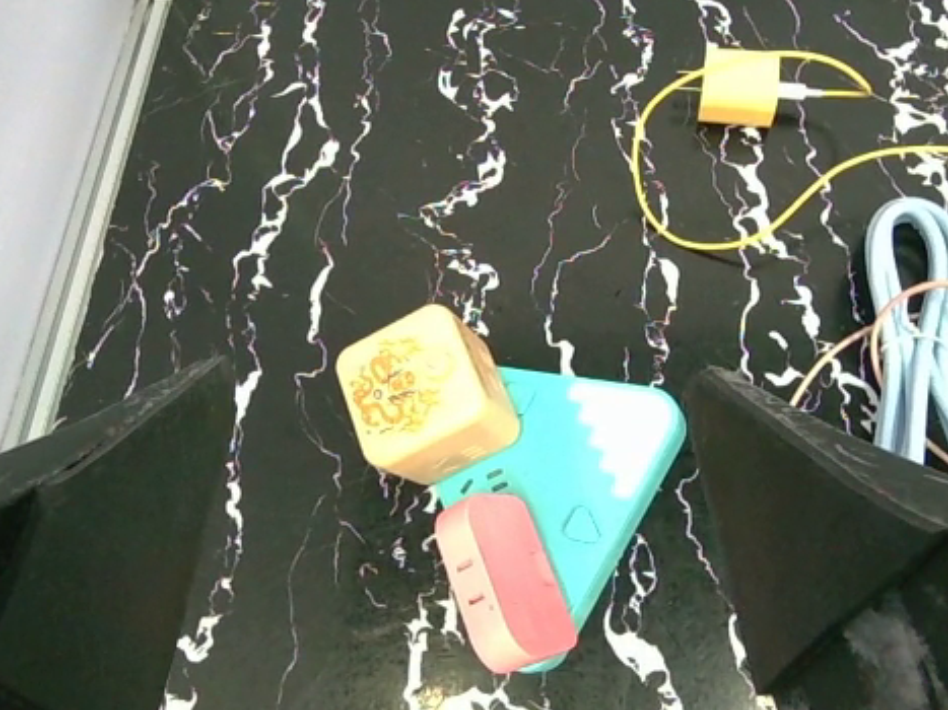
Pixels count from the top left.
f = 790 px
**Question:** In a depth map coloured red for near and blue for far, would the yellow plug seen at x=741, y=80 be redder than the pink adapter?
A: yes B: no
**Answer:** B

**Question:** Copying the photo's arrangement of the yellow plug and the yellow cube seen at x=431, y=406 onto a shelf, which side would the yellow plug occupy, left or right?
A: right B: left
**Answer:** A

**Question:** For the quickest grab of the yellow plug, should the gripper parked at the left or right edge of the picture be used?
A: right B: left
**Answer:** A

